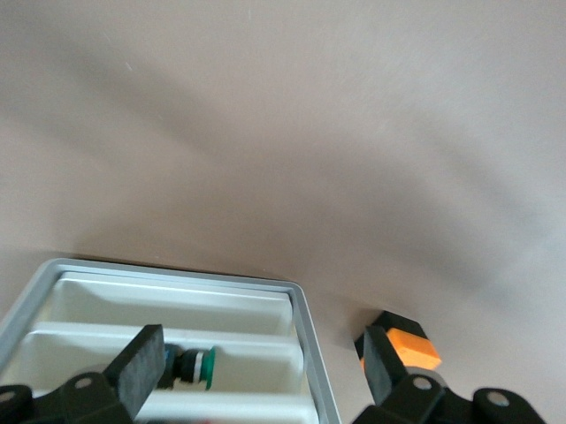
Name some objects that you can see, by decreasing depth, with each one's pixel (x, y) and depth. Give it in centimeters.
orange and black block: [406, 336]; 45.6 cm
white divided tray: [73, 317]; 37.2 cm

